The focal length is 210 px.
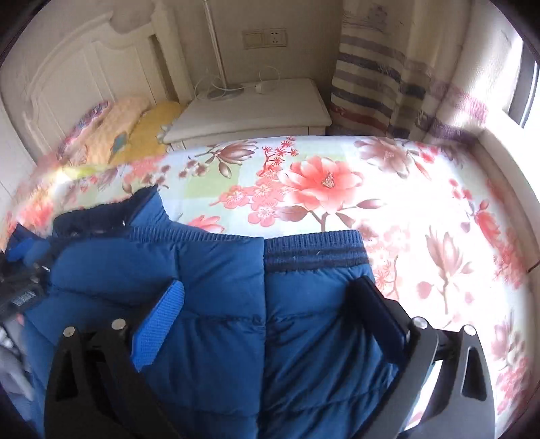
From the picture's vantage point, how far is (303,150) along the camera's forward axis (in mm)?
228

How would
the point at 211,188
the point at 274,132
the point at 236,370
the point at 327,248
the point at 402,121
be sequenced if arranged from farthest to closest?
the point at 274,132 → the point at 402,121 → the point at 211,188 → the point at 327,248 → the point at 236,370

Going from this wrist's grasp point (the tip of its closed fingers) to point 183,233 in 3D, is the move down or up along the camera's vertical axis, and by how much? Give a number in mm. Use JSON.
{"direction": "up", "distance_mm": 30}

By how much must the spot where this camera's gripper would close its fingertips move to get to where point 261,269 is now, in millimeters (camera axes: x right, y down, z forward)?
(-5, -10, -15)

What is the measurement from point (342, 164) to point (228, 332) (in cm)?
19.2

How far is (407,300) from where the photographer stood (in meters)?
0.126

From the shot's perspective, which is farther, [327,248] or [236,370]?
[327,248]

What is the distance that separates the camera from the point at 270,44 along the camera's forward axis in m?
0.625

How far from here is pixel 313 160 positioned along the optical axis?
0.709ft

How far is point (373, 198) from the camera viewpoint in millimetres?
181

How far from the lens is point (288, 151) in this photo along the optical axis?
0.229 m

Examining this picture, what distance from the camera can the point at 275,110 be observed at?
0.580 meters

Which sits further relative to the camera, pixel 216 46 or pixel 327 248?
pixel 216 46

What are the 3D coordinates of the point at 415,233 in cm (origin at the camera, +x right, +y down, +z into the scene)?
(13.3, 1.0, 15.5)

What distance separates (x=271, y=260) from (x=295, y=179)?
0.360 feet

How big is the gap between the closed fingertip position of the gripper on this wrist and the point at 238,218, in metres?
0.073

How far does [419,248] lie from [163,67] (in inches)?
41.56

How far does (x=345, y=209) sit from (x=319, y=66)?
2.787 ft

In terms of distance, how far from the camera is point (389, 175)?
19.6cm

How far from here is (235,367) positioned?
0.087 meters

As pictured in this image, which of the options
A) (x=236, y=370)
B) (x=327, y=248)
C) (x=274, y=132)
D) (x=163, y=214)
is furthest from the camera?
(x=274, y=132)

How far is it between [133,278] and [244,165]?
16.1cm

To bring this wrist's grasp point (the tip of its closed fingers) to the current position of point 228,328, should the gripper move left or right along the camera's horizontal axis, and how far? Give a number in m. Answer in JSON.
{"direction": "left", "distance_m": 0.023}

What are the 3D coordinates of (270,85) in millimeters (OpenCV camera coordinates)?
(3, -532, 687)

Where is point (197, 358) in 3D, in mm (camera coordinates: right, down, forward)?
(-39, 73, 90)

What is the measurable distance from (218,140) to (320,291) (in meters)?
0.609

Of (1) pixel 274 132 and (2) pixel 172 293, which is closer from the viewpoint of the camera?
(2) pixel 172 293
